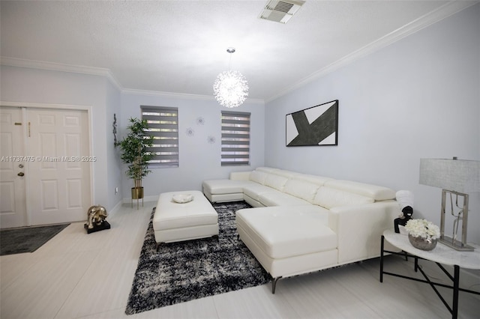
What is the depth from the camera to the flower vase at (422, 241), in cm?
159.1
